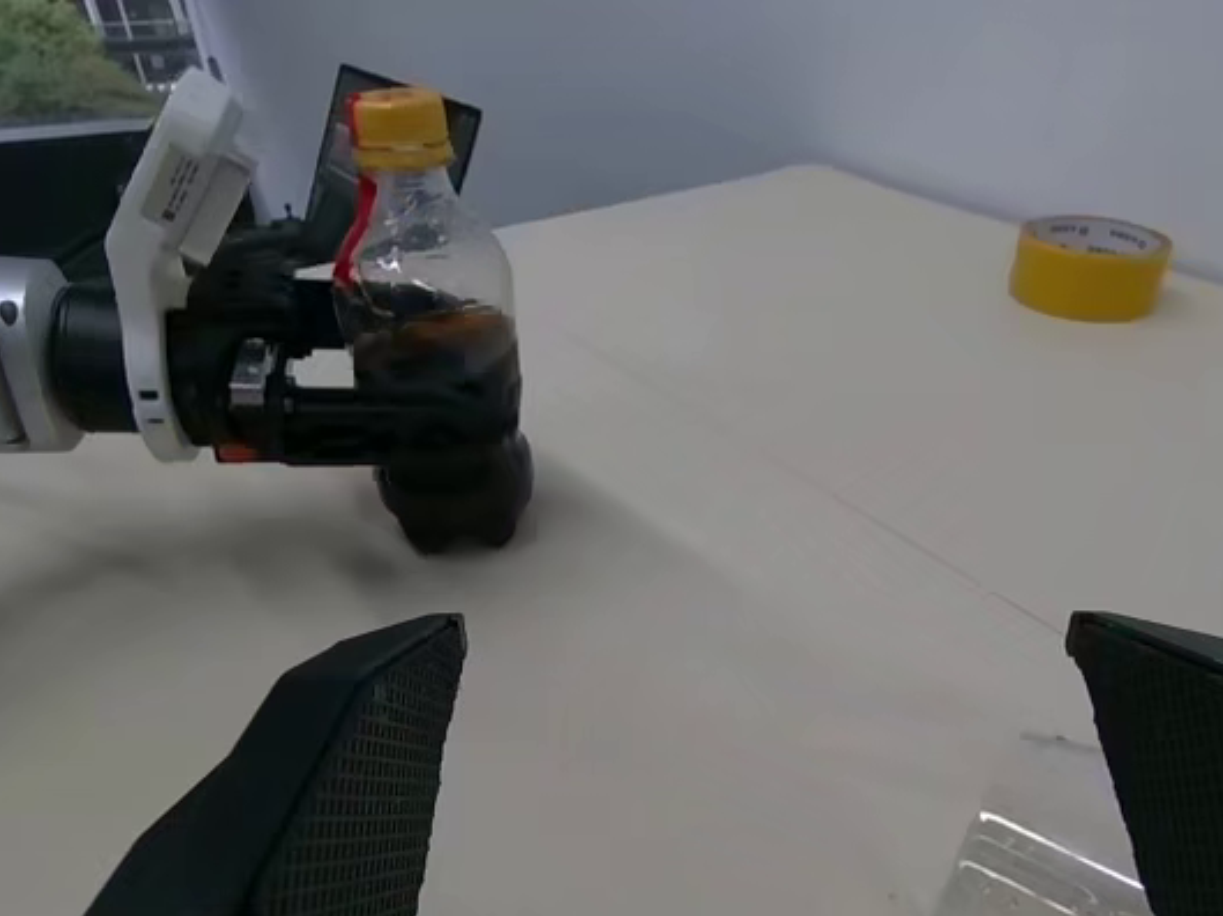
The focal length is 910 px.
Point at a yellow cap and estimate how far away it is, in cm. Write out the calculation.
Location: (401, 133)
Endpoints: (352, 128), (447, 128)
Size in pixels = 447 − 352 = 95 px
Physical size ≈ 3.0 cm
Distance = focal length × physical size ÷ size in pixels = 910 × 3.0 ÷ 95 = 28.7 cm
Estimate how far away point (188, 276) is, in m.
0.29
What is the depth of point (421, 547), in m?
0.36
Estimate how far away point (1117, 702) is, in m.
0.09
